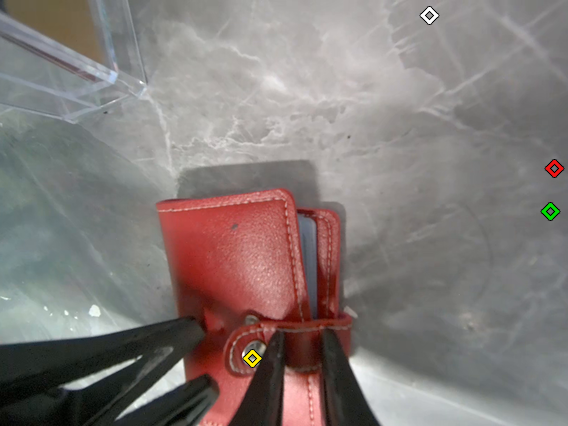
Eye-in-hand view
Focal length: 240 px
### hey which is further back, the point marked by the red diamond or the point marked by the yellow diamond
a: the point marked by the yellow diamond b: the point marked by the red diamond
a: the point marked by the yellow diamond

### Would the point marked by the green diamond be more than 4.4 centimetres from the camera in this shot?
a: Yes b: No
a: Yes

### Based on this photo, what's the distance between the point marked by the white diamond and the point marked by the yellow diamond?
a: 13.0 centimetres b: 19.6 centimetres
a: 13.0 centimetres

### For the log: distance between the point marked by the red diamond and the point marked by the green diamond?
1.2 centimetres

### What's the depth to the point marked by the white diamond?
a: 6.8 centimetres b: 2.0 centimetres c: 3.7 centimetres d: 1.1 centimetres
a: 6.8 centimetres

